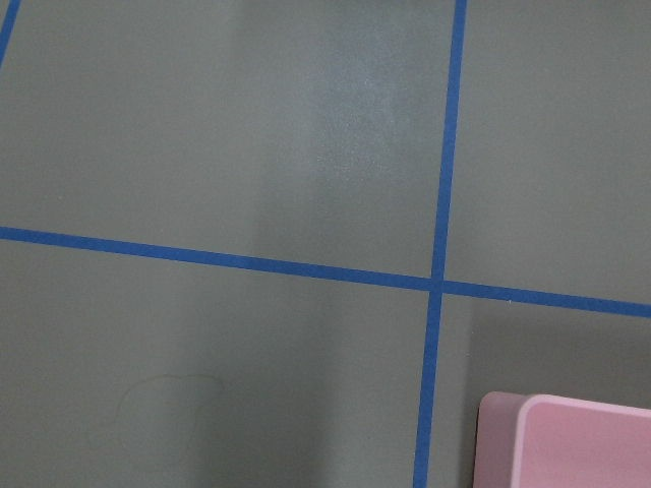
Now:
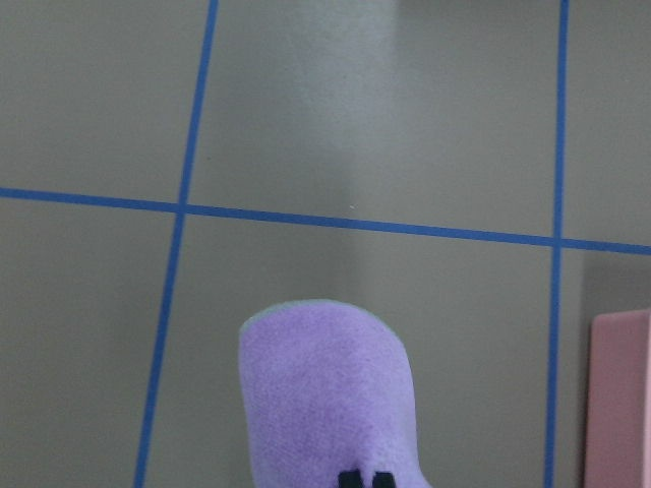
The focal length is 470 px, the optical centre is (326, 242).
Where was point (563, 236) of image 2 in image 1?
[445, 278]
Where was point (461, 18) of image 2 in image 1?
out of view
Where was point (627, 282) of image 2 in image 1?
[534, 344]
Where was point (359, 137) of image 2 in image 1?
[181, 146]
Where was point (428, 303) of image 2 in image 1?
[253, 367]
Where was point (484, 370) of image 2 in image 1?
[324, 465]
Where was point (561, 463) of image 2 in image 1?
out of view
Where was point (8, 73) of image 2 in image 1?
out of view
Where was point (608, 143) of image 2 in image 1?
[514, 154]
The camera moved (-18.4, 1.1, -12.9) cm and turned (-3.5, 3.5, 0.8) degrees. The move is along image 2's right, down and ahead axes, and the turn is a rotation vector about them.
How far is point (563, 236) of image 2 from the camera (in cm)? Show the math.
In image 1: (445, 278)
Lens distortion: small
Without the rotation = (445, 278) rotated by (3.5, -3.5, -0.8) degrees = (415, 247)
Disparity in x = 415 - 563 = -148 px
Pixels from centre = 415 - 326 = 89 px
Depth = (focal length · move right - pixels from centre · move ahead) / disparity = (470 · (-18.4) - 89 · (-12.9)) / (-148) = (-8648 - (-1148.1)) / (-148) = -7499.9 / (-148) = 50.7 cm
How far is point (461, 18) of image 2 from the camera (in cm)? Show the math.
In image 1: out of view, so can't triangulate
Estimated depth ≈ 53.6 cm
